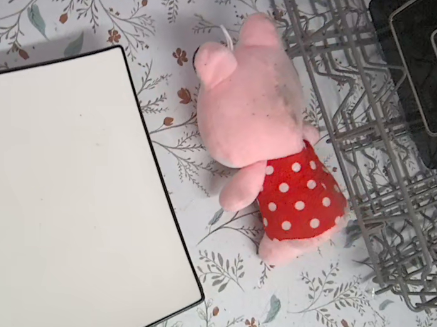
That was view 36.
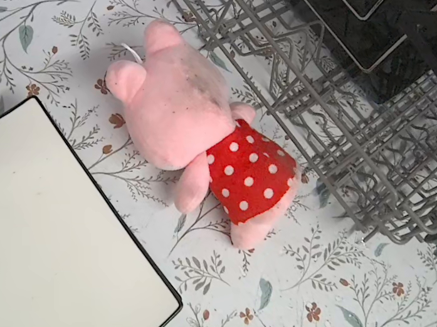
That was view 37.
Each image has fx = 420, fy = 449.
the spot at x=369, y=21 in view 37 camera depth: 47.7 centimetres.
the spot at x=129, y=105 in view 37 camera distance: 36.3 centimetres.
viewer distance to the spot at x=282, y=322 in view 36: 42.2 centimetres.
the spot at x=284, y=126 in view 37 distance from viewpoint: 47.9 centimetres.
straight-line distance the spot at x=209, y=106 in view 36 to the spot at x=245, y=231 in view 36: 12.6 centimetres.
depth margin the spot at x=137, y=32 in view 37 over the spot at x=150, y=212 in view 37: 7.7 centimetres.
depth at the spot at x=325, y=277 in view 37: 43.9 centimetres.
